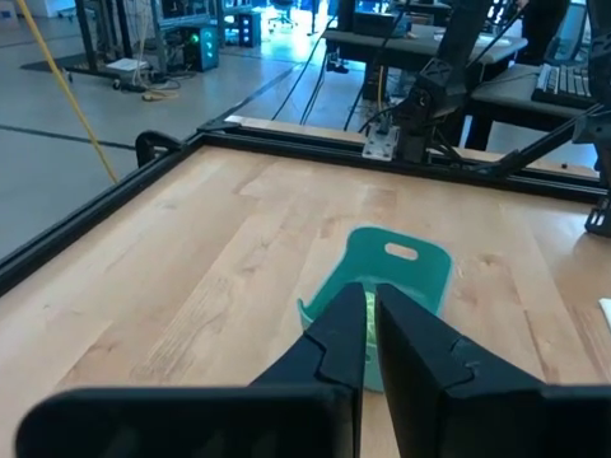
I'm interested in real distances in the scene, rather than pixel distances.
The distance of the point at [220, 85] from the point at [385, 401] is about 437.7 centimetres.
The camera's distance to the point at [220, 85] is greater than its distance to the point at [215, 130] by 353.1 centimetres.
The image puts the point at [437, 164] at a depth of 68.1 centimetres.
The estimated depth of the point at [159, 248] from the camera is 46.7 centimetres.
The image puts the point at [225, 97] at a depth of 394.2 centimetres.
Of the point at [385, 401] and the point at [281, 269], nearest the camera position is the point at [385, 401].
